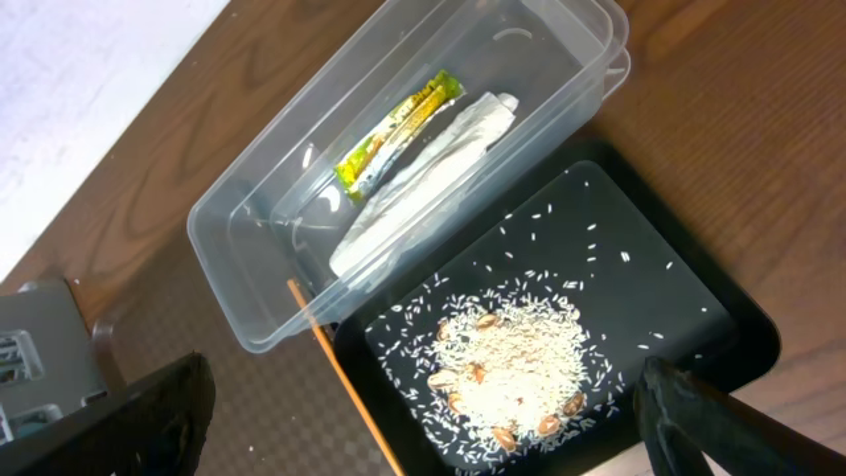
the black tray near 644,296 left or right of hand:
right
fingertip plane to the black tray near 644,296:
7.6 inches
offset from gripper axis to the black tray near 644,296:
6.4 inches right and 3.8 inches down
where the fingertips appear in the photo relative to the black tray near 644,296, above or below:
below
